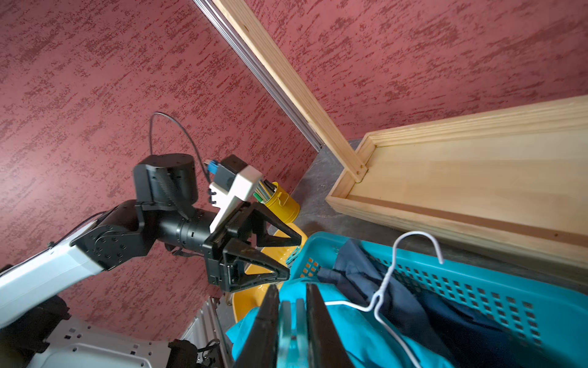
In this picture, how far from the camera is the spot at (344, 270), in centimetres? 34.0 cm.
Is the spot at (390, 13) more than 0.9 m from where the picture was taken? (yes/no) No.
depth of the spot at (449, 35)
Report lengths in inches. 14.9 in.
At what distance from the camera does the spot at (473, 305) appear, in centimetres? 23.4 cm.
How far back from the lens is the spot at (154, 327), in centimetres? 68.5 cm.
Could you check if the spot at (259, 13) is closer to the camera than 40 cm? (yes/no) No.
